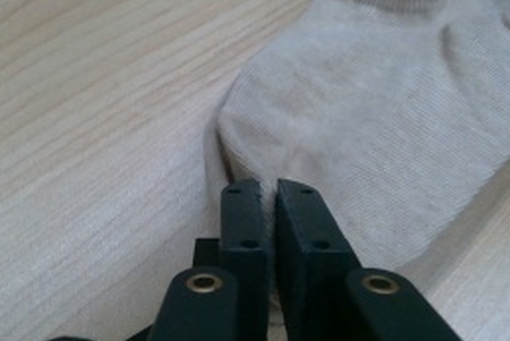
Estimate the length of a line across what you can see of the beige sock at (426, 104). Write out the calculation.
True size ≈ 9.0 cm
Edges: (313, 3), (498, 168)
Size in pixels = √((498 - 313)² + (168 - 3)²) = 248 px
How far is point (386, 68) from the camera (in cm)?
15.0
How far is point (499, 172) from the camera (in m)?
0.137
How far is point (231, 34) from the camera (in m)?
0.167
